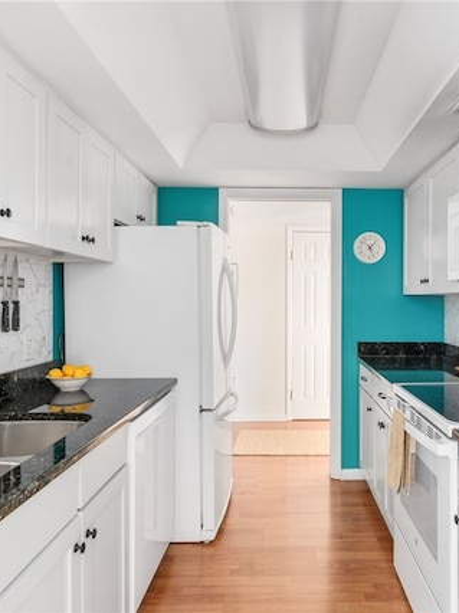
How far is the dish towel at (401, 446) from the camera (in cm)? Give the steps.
Edges: (400, 411), (394, 492)
Physical size parallel to the image plane ≈ 37.2 cm
Apparent size = √((400 − 394)² + (492 − 411)²) = 81 px
Focal length ≈ 480 px
Distance from the camera = focal length × physical size ÷ apparent size = 480 × 37.2 ÷ 81 = 220.4 cm
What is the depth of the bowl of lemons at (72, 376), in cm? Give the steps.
Edges: (46, 376), (90, 378)
Physical size parallel to the image plane ≈ 21.4 cm
Apparent size = √((90 − 46)² + (378 − 376)²) = 44 px
Distance from the camera = focal length × physical size ÷ apparent size = 480 × 21.4 ÷ 44 = 233.5 cm
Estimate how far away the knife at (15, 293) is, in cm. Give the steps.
Edges: (15, 256), (15, 331)
Physical size parallel to the image plane ≈ 34.9 cm
Apparent size = 331 − 256 = 75 px
Distance from the camera = focal length × physical size ÷ apparent size = 480 × 34.9 ÷ 75 = 223.4 cm
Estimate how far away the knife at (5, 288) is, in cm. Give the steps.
Edges: (5, 255), (5, 332)
Physical size parallel to the image plane ≈ 35.0 cm
Apparent size = 332 − 255 = 77 px
Distance from the camera = focal length × physical size ÷ apparent size = 480 × 35.0 ÷ 77 = 218.2 cm
